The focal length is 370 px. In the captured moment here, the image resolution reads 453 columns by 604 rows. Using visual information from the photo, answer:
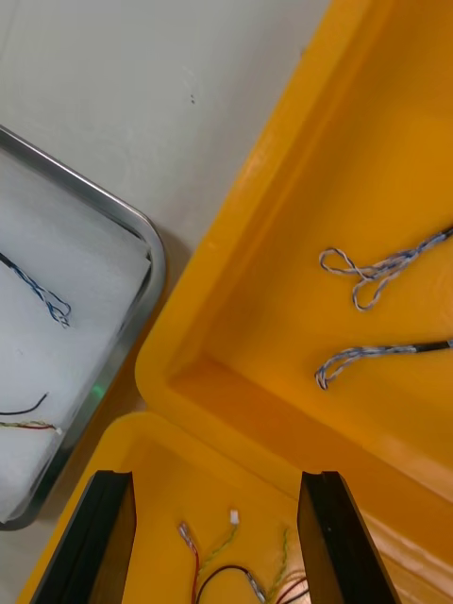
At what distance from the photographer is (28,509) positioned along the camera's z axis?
0.864 ft

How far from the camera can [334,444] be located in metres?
0.233

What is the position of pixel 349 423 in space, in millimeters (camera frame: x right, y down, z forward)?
(86, 80, 243)

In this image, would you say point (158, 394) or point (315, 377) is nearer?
point (158, 394)

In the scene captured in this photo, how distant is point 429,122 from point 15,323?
0.305m

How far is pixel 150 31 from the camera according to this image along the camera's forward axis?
23.8cm

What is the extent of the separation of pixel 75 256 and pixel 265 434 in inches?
6.82

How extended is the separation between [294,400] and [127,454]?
0.366 ft

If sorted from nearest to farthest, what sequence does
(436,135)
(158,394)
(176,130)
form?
(158,394)
(436,135)
(176,130)

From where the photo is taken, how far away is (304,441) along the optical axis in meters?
0.218

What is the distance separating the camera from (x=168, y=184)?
0.815 feet

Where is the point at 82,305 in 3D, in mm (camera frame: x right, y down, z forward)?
(-96, 3, 264)

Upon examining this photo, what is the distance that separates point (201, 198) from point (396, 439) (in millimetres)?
202

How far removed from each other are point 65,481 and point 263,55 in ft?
1.097

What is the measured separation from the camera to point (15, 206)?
26.4 cm

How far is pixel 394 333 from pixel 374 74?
0.512 feet

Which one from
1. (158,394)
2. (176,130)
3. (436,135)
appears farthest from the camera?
(176,130)

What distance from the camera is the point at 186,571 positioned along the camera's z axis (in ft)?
0.912

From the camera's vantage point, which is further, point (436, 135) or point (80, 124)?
point (80, 124)

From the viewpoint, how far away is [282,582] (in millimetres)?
265

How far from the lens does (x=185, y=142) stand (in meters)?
0.243

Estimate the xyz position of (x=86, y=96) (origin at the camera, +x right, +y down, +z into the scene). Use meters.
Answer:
(-0.089, -0.139, 0.250)
